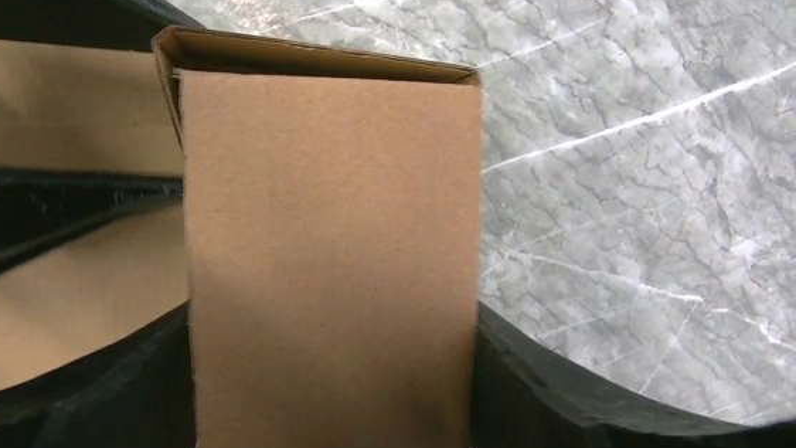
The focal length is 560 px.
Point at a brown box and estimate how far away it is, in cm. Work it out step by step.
Location: (334, 160)
Edges: (191, 305), (475, 305)
Apparent size = 475 − 191 = 284 px
True size ≈ 5.7 cm
Distance from the camera = focal length × true size ÷ apparent size = 560 × 5.7 ÷ 284 = 11.2 cm
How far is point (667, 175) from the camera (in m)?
0.23
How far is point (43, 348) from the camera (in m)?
0.21
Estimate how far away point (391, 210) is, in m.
0.11
